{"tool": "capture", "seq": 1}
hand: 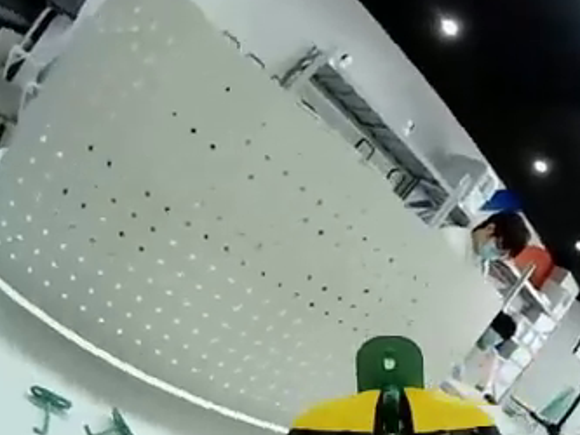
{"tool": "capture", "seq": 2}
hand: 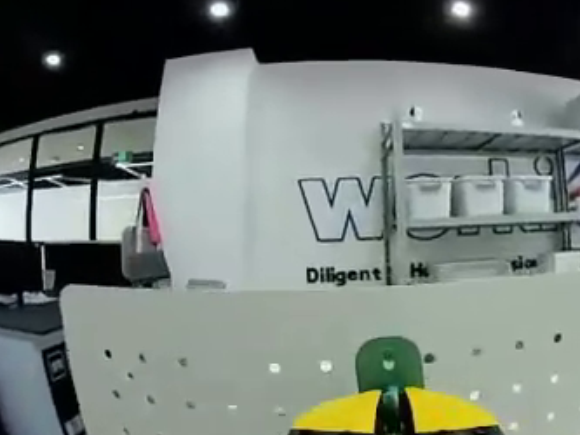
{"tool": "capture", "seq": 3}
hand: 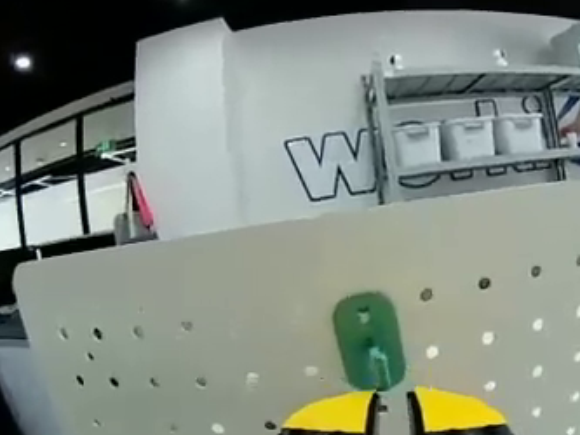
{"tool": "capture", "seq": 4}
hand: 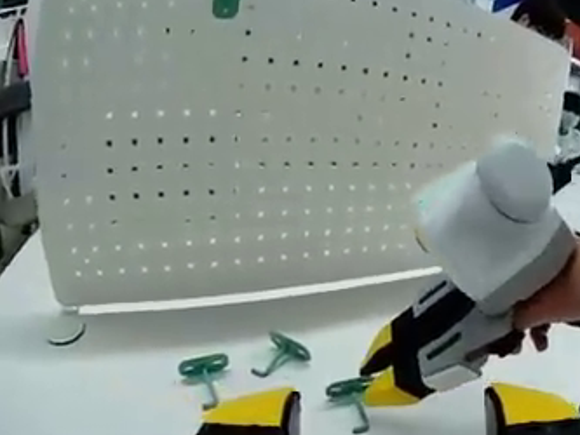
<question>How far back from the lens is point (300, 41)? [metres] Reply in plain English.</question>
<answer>Point (300, 41) appears at a camera distance of 0.34 m.</answer>
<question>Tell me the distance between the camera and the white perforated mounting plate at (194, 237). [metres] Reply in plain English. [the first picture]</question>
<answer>The z-distance from the camera to the white perforated mounting plate at (194, 237) is 0.38 m.</answer>
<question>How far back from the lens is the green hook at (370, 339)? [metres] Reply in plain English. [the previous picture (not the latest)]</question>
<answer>Along the camera's viewing axis, the green hook at (370, 339) is 0.14 m out.</answer>
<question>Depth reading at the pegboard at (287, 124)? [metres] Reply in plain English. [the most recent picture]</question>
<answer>Seen from the camera, the pegboard at (287, 124) lies at a depth of 0.36 m.</answer>
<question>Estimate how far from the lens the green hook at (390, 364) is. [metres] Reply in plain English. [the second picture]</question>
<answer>Seen from the camera, the green hook at (390, 364) lies at a depth of 0.11 m.</answer>
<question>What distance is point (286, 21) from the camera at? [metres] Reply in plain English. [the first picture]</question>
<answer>From where the picture was taken, point (286, 21) is about 2.54 m away.</answer>
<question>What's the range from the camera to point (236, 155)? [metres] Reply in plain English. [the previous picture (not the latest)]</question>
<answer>Point (236, 155) sits 2.51 m from the camera.</answer>
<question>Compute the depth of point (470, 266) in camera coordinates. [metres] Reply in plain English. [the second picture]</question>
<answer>From where the picture was taken, point (470, 266) is about 2.06 m away.</answer>
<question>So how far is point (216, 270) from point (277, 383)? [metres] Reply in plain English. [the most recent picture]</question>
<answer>The direct distance between point (216, 270) and point (277, 383) works out to 0.15 m.</answer>
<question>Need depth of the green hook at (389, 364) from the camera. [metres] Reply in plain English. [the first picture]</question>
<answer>Measured from the camera, the green hook at (389, 364) is 0.12 m away.</answer>
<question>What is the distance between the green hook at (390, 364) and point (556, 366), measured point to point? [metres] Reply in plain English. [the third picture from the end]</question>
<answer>Measured point to point, the green hook at (390, 364) and point (556, 366) are 0.13 m apart.</answer>
